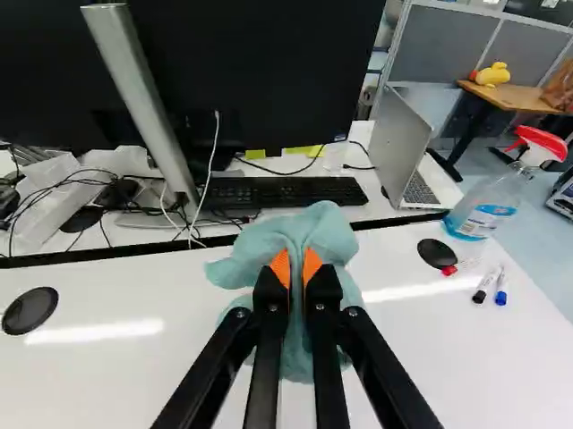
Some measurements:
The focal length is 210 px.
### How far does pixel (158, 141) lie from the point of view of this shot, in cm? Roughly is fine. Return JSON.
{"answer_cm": 35}

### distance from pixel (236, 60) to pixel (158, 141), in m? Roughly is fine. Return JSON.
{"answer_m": 0.19}

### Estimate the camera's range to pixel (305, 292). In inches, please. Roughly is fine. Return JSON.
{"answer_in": 5}

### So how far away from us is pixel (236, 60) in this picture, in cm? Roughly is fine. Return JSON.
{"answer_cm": 36}

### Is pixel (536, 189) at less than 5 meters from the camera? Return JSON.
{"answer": true}

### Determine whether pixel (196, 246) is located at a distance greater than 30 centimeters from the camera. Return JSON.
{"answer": true}

